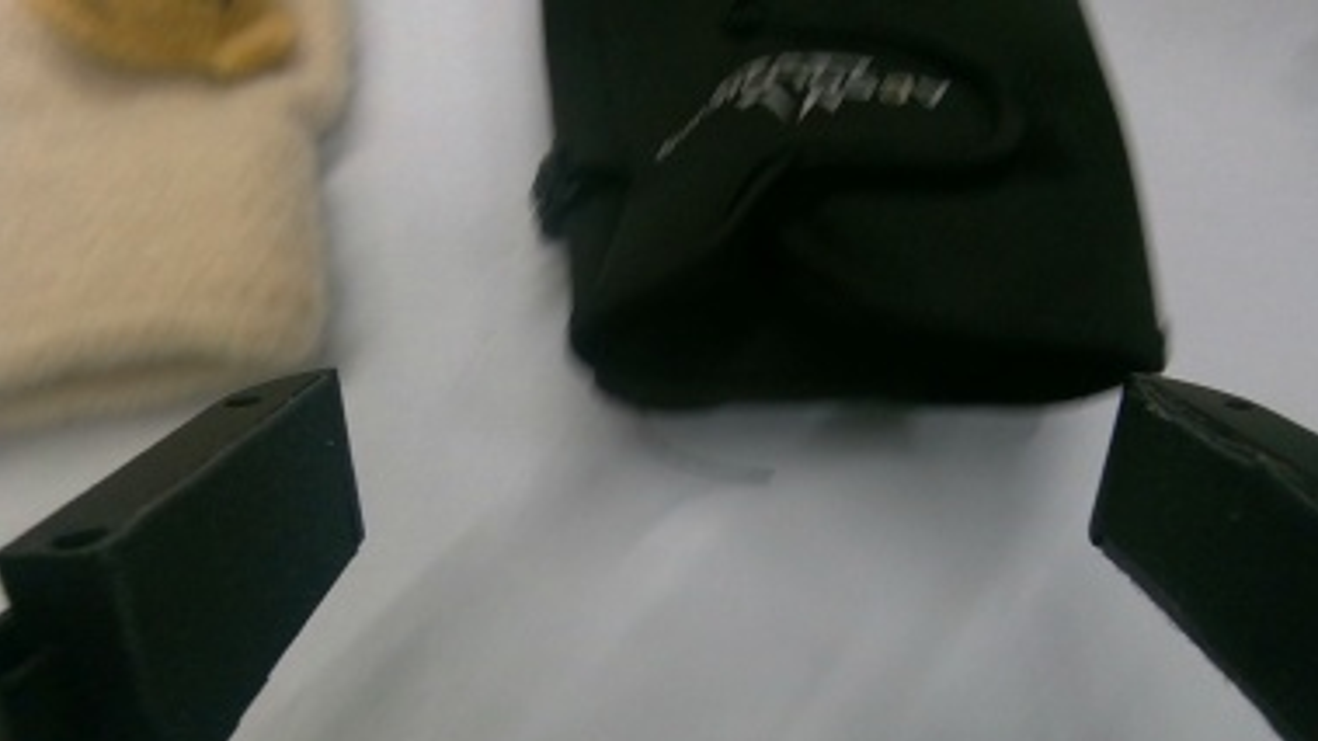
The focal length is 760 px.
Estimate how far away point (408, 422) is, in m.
0.134
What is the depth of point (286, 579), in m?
0.072
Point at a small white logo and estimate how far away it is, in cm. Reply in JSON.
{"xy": [794, 81], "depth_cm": 12.0}
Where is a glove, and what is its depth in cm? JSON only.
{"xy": [832, 186], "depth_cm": 11.2}
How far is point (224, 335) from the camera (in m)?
0.120
